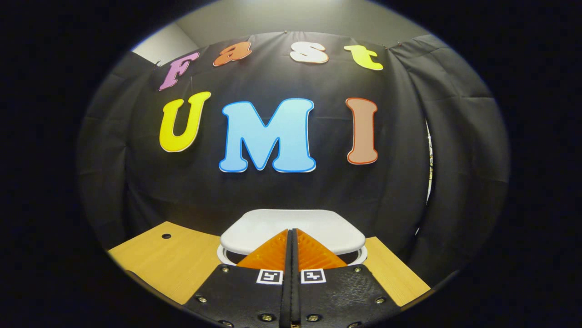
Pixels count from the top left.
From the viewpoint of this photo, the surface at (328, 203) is 53.8 centimetres away.
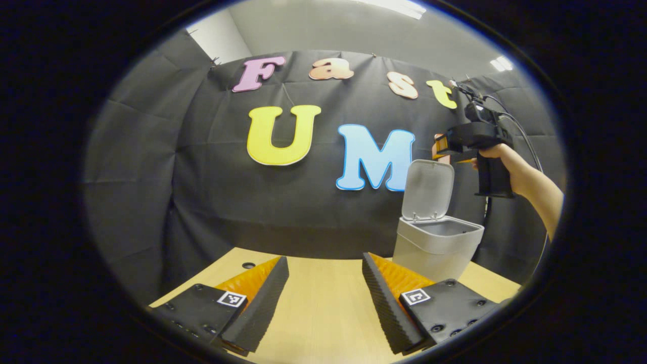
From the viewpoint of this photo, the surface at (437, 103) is 56.2 centimetres away.
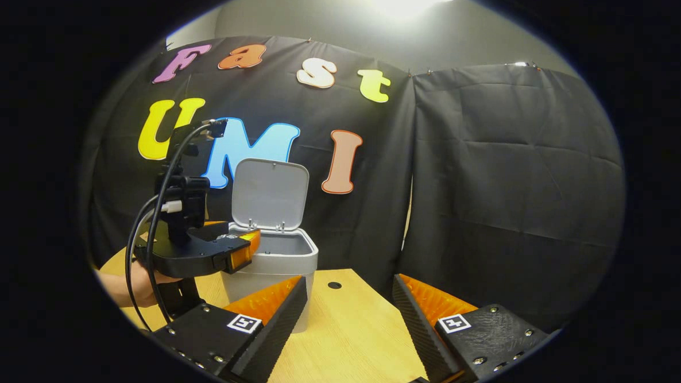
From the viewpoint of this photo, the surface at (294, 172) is 46.3 centimetres away.
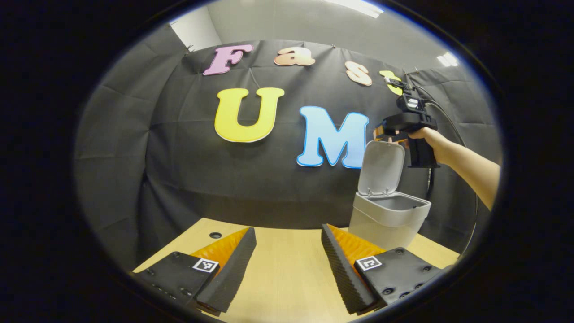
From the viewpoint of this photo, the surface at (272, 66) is 55.5 centimetres away.
